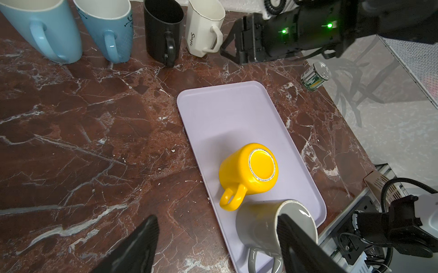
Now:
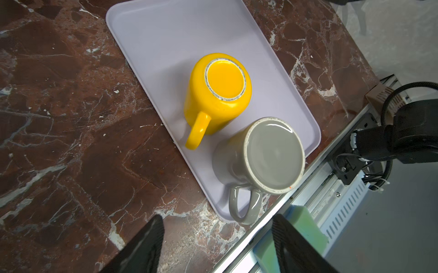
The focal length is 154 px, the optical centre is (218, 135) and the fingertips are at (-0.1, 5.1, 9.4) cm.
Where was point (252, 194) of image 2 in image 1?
[275, 261]
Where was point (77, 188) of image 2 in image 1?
[132, 226]
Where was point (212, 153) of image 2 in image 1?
[236, 213]
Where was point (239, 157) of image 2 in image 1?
[270, 229]
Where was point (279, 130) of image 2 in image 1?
[299, 211]
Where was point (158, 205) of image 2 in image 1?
[189, 254]
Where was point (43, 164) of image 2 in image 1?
[113, 201]
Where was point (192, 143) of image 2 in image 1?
[232, 207]
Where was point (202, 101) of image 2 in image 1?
[244, 177]
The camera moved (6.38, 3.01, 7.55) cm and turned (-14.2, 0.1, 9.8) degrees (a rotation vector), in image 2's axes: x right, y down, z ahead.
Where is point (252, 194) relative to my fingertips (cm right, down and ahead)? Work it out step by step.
Match in image 1: (275, 261)
Lens distortion: small
Corrected for the turn = (275, 261) rotated by (14.2, -0.1, -9.8) degrees = (282, 198)
Parallax in x = 282 − 252 = 30 px
Pixels from centre = 282 − 218 = 64 px
Depth = (focal length × move right − pixels from centre × move ahead) / parallax = (154 × 6.38 − 64 × 7.55) / 30 = (982.52 − 483.2) / 30 = 499.32 / 30 = 16.6 cm
Right of the camera ≈ 3.8 cm
Down from the camera ≈ 6.0 cm
From the fingertips = (right, down, depth) − fingertips = (3.8, 6.0, 16.6) − (-0.1, 5.1, 9.4) = (3.9, 0.9, 7.2) cm
Would the fingertips close on that exact spot? no
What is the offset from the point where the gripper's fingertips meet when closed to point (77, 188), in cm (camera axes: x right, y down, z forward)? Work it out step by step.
Match in image 1: (132, 226)
Lens distortion: small
Corrected for the turn = (132, 226) rotated by (14.2, -0.1, -9.8) degrees = (153, 192)
Parallax in x = 153 − 77 = 76 px
Pixels from centre = 153 − 218 = -65 px
Depth = (focal length × move right − pixels from centre × move ahead) / parallax = (154 × 6.38 − (-65) × 7.55) / 76 = (982.52 − (-490.75)) / 76 = 1473.27 / 76 = 19.4 cm
Right of the camera ≈ -17.7 cm
Down from the camera ≈ 6.1 cm
From the fingertips = (right, down, depth) − fingertips = (-17.7, 6.1, 19.4) − (-0.1, 5.1, 9.4) = (-17.6, 1.0, 10.0) cm
Would the fingertips close on that exact spot? no
